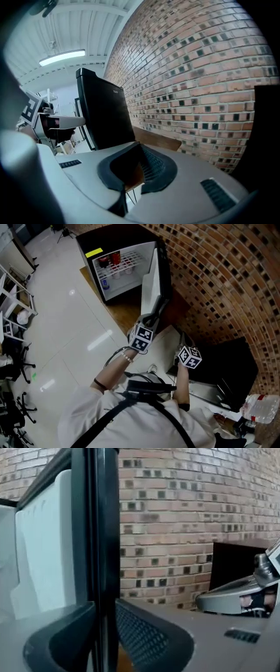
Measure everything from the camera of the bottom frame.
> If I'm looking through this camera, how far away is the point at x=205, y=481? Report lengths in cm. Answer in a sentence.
It's 69.0 centimeters away.
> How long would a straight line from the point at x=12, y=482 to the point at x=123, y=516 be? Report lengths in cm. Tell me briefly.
Best guess: 75.1 centimeters.
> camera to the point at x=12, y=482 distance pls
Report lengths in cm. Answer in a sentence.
I'd say 42.7 centimeters.
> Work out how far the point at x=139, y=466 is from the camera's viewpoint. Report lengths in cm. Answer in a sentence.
The camera is 58.7 centimeters from the point at x=139, y=466.
